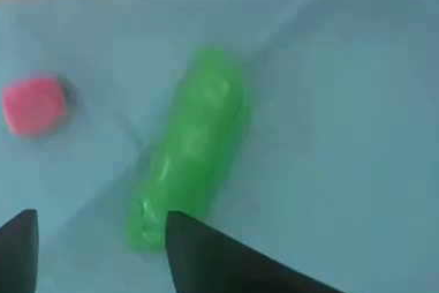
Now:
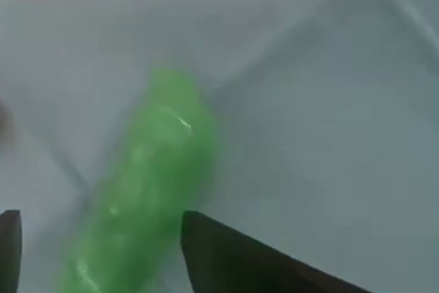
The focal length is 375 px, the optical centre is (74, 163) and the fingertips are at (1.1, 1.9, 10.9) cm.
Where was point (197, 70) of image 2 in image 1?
[231, 45]
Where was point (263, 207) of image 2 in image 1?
[291, 152]
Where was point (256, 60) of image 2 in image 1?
[281, 31]
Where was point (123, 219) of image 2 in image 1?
[176, 166]
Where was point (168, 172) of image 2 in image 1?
[209, 129]
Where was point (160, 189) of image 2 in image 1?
[203, 144]
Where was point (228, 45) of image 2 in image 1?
[257, 21]
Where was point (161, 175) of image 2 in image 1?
[203, 132]
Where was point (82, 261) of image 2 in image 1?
[146, 199]
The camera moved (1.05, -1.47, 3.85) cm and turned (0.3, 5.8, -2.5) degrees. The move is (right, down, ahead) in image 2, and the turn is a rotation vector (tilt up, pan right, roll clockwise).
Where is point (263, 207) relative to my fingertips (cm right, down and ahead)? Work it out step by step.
Match in image 1: (291, 152)
Lens distortion: small
Without the rotation = (291, 152) rotated by (-0.3, -5.8, 2.5) degrees = (243, 163)
Shift in y = 163 - 207 = -44 px
Pixels from centre = 163 - 163 = 0 px
Depth = (focal length * move down - pixels from centre * move ahead) / shift = (375 * (-1.47) - 0 * 3.85) / (-44) = (-551.25 - 0) / (-44) = -551.25 / (-44) = 12.5 cm
Right of the camera = (x - centre x) * depth / focal length = (263 - 74) * 12.5 / 375 = 6.3 cm
Down from the camera = (y - centre y) * depth / focal length = (207 - 163) * 12.5 / 375 = 1.5 cm
From the fingertips = (right, down, depth) - fingertips = (6.3, 1.5, 12.5) - (1.1, 1.9, 10.9) = (5.2, -0.4, 1.6) cm
Would the fingertips close on that exact spot? no
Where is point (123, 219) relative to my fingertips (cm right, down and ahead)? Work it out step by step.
Match in image 1: (176, 166)
Lens distortion: small
Without the rotation = (176, 166) rotated by (-0.3, -5.8, 2.5) degrees = (136, 171)
Shift in y = 171 - 219 = -48 px
Pixels from centre = 171 - 163 = 8 px
Depth = (focal length * move down - pixels from centre * move ahead) / shift = (375 * (-1.47) - 8 * 3.85) / (-48) = (-551.25 - 30.8) / (-48) = -582.05 / (-48) = 12.1 cm
Right of the camera = (x - centre x) * depth / focal length = (123 - 74) * 12.1 / 375 = 1.6 cm
Down from the camera = (y - centre y) * depth / focal length = (219 - 163) * 12.1 / 375 = 1.8 cm
From the fingertips = (right, down, depth) - fingertips = (1.6, 1.8, 12.1) - (1.1, 1.9, 10.9) = (0.5, -0.1, 1.2) cm
Would the fingertips close on that exact spot? maybe
